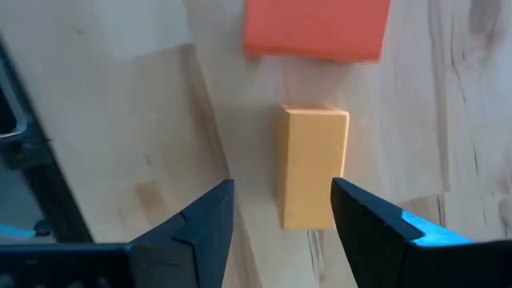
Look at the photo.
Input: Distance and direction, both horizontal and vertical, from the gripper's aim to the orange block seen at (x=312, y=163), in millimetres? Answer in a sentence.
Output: The move is 14 millimetres to the right and 5 millimetres up.
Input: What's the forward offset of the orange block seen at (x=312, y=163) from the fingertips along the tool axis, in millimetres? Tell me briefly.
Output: Approx. 15 millimetres.
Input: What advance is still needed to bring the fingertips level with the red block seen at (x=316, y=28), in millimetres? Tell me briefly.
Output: 26 millimetres.
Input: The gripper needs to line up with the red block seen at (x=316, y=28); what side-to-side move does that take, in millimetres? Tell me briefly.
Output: Close to 14 millimetres to the right.
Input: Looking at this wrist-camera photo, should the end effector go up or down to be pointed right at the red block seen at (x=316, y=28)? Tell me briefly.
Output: Up, in the camera frame.
